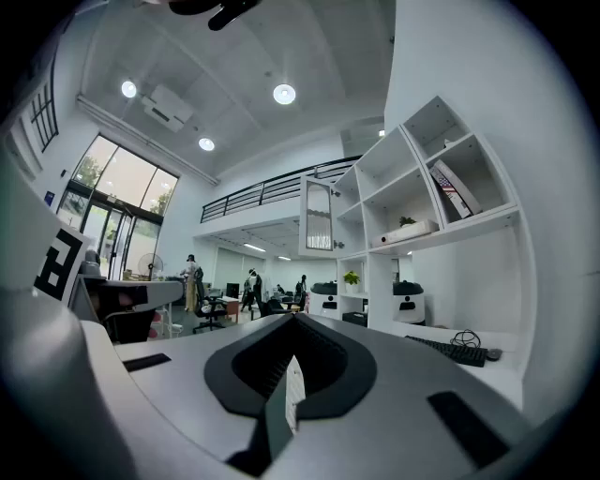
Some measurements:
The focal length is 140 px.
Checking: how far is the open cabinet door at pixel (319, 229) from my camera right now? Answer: It's roughly 101.5 centimeters from the lens.
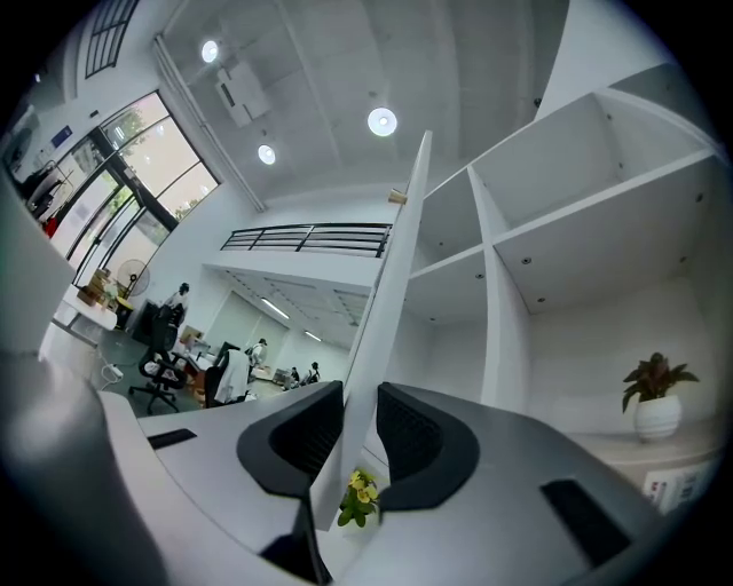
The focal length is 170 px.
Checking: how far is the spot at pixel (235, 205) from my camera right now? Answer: It's roughly 411.6 centimeters from the lens.
